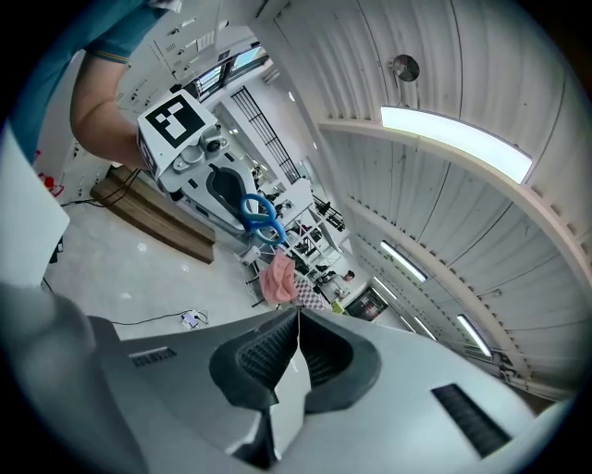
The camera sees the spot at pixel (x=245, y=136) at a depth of 663.4 cm.
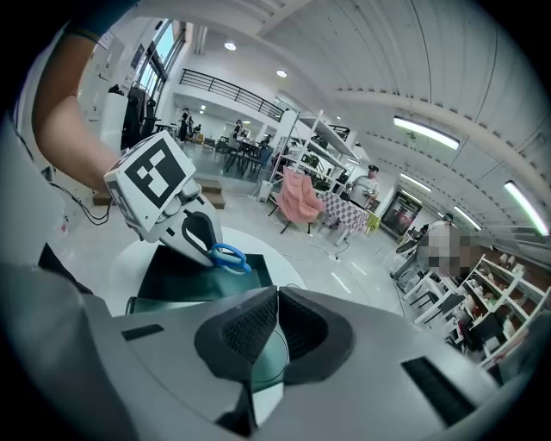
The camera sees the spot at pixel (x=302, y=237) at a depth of 217.4 cm.
